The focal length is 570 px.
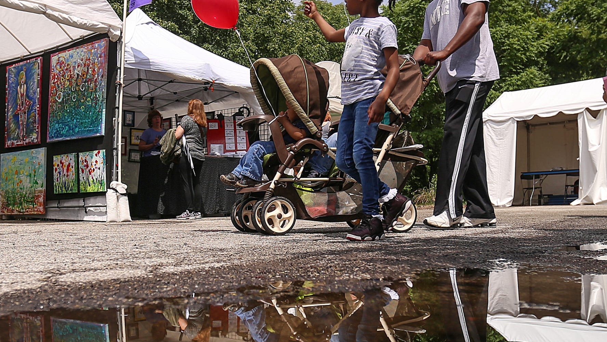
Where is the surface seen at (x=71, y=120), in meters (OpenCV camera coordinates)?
(-3.65, -0.79, 8.77)

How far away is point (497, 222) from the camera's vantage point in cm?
559

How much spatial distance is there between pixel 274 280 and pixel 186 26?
22.5m

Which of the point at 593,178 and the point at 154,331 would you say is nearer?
the point at 154,331

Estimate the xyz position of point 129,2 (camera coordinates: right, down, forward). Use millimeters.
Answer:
(-2970, -2872, 9593)

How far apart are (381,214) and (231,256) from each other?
4.05 feet

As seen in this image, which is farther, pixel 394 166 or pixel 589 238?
pixel 394 166

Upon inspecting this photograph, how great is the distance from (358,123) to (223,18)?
378 centimetres

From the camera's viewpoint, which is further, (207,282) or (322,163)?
(322,163)

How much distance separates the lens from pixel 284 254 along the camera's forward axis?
8.67 feet

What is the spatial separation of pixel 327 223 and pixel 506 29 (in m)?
17.3

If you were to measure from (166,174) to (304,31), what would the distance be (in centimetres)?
2082

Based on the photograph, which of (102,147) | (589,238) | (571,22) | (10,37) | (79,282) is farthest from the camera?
(571,22)

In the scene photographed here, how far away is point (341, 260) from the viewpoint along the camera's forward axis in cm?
233

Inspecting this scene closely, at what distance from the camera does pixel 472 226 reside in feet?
15.3

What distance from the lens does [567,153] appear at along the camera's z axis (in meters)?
18.3

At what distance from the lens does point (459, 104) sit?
443cm

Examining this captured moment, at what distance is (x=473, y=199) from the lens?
4.61 metres

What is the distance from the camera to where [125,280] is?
1827 mm

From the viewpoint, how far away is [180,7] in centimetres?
2253

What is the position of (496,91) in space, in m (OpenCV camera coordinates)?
(6.87, -2.84, 20.76)

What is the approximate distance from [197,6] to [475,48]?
3.67 meters

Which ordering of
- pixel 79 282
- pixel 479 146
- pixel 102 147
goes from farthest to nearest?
pixel 102 147
pixel 479 146
pixel 79 282
